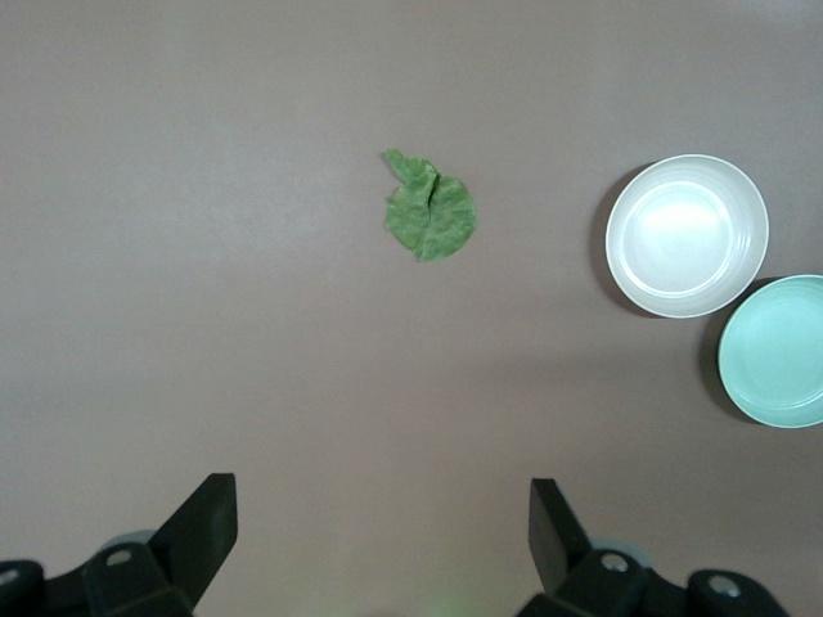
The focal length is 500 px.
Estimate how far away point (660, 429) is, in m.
0.666
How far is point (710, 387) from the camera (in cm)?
65.7
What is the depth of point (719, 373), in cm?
63.6
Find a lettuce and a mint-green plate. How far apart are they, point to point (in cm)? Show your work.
Lettuce: pixel (430, 212), depth ≈ 62.4 cm
Mint-green plate: pixel (777, 350), depth ≈ 64.0 cm
Gap across the image ≈ 48.3 cm
Depth gap = 64.0 - 62.4 = 1.6 cm
Straight-line distance = sqrt(gap across the image^2 + depth gap^2) = sqrt(48.3^2 + 1.6^2) = 48.3 cm
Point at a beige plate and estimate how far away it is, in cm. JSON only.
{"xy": [687, 235], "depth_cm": 61.9}
